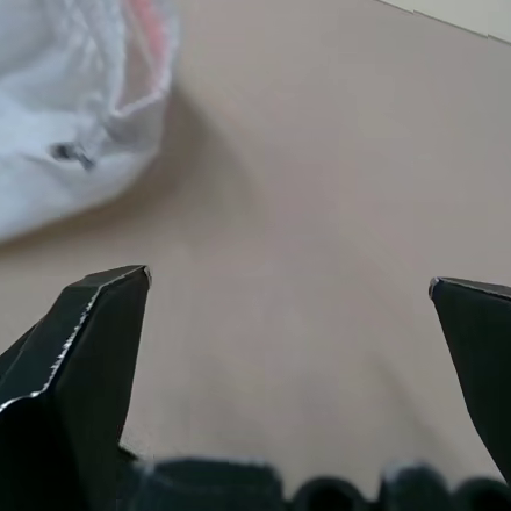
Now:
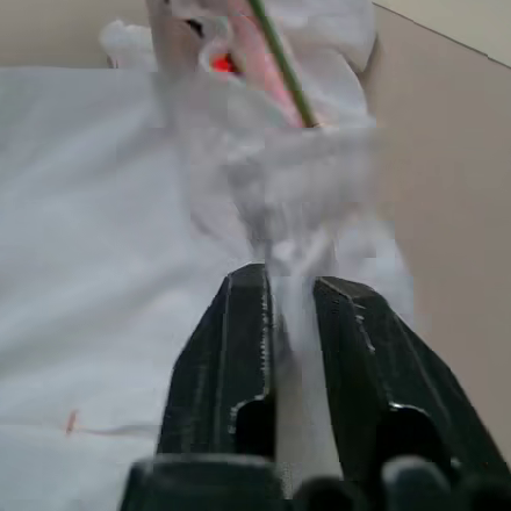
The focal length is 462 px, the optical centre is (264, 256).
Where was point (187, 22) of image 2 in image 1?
out of view
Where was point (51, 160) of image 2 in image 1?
out of view
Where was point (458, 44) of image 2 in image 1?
out of view
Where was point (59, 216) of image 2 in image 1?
out of view
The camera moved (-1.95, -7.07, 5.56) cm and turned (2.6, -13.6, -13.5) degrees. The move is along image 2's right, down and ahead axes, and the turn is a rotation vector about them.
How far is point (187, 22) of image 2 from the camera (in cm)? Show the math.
In image 1: out of view, so can't triangulate
Estimated depth ≈ 20.0 cm
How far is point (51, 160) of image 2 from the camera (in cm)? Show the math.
In image 1: out of view, so can't triangulate
Estimated depth ≈ 23.7 cm
